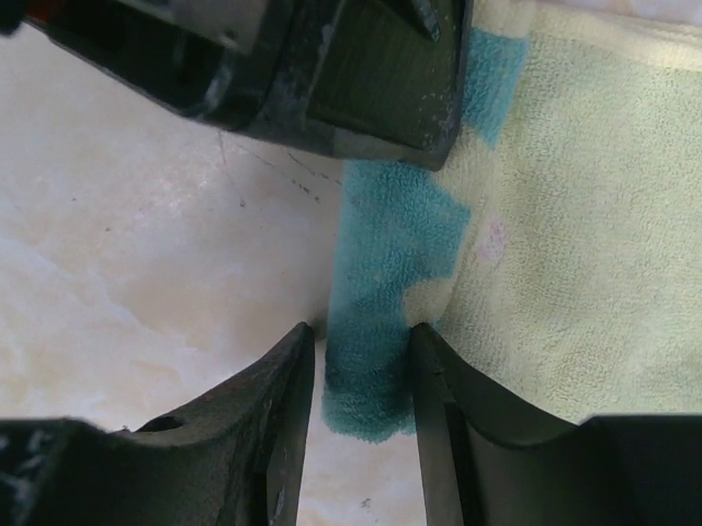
Work out how far the point at (1,340) is from the point at (287,399). (Unit: cm) Return JSON. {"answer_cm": 9.8}
Can you tell me whether the point at (454,244) or the point at (272,391) is closer to the camera? Return JSON. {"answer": "point at (272,391)"}
The point at (368,290) or the point at (287,399): which one is nearer the camera? Return JSON. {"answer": "point at (287,399)"}
Please report the distance between the lens and the point at (1,340). (Unit: cm) Return JSON. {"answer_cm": 14.2}
